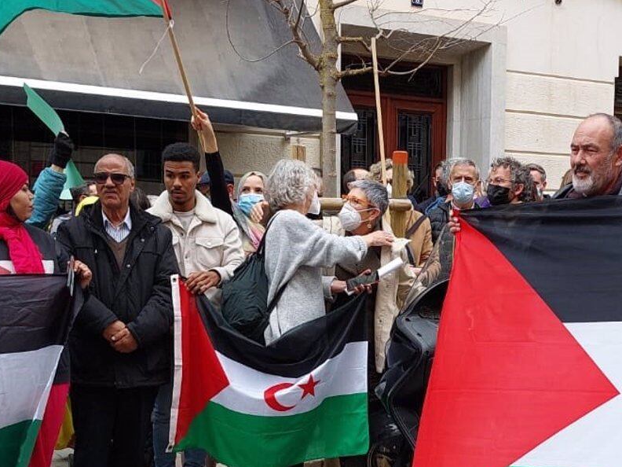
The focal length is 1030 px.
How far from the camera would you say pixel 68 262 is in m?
4.99

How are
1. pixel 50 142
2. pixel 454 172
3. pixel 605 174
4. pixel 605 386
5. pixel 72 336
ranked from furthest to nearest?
pixel 50 142 → pixel 454 172 → pixel 72 336 → pixel 605 174 → pixel 605 386

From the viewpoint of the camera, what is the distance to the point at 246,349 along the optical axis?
525 centimetres

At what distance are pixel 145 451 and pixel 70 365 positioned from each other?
788mm

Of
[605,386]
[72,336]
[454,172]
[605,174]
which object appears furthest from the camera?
[454,172]

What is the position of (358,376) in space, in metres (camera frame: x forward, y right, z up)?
(5.49, 0.25, -0.76)

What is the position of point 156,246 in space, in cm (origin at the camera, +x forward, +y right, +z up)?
(532, -77, -8)

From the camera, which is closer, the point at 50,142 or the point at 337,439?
the point at 337,439

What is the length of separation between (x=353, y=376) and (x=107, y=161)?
165 centimetres

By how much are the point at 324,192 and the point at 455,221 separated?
3.94 meters

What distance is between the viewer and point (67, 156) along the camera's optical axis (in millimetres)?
5716

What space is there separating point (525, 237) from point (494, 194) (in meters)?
2.87

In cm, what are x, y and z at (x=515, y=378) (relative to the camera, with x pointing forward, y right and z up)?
(362, 73, -52)

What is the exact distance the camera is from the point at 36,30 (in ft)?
32.9

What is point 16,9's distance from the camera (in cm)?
539

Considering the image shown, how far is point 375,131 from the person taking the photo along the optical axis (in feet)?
41.3

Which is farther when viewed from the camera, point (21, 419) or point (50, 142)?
point (50, 142)

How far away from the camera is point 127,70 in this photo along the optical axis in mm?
10218

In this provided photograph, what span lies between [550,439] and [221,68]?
7661 mm

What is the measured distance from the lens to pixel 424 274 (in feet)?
17.8

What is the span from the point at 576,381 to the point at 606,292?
32 cm

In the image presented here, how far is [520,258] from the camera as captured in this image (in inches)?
149

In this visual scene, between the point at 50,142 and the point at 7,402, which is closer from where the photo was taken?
the point at 7,402
